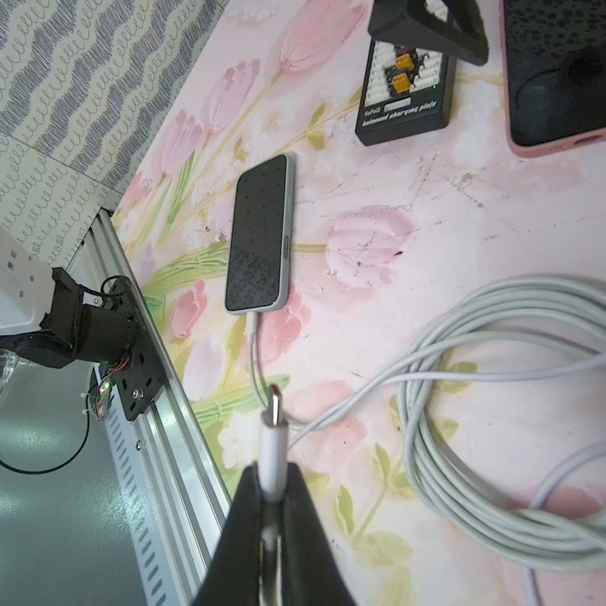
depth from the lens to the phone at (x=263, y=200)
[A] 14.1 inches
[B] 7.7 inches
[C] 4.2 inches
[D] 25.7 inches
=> A
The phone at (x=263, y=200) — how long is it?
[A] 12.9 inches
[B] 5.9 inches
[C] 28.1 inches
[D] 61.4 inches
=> B
